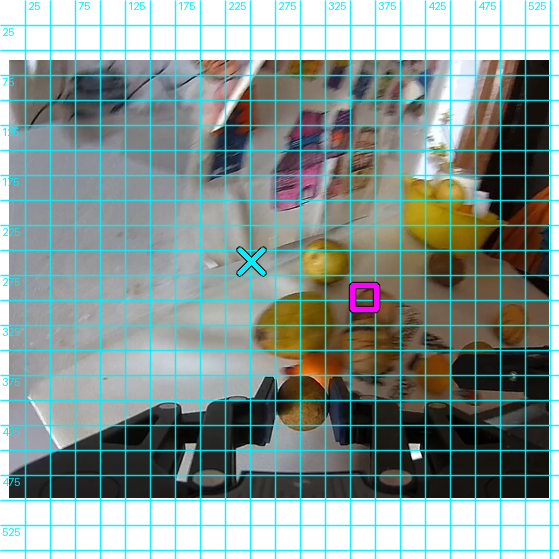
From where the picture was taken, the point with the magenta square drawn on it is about 29.6 cm away.
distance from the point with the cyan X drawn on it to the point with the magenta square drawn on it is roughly 12.4 cm
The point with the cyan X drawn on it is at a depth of 33.9 cm.
